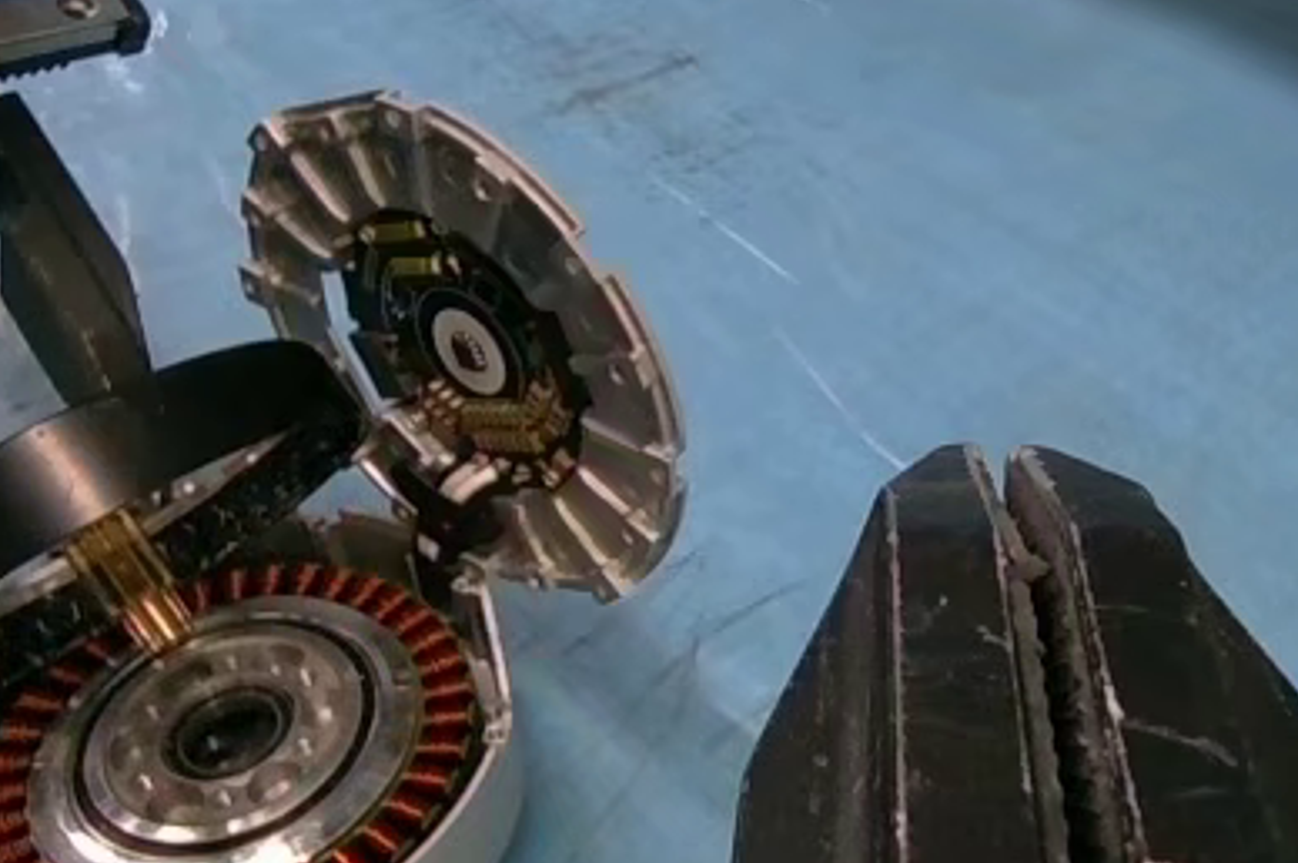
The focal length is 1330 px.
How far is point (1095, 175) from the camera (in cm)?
42.6
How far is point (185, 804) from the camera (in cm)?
21.1
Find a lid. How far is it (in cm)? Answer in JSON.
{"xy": [416, 255], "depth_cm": 20.4}
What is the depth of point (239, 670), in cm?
22.7
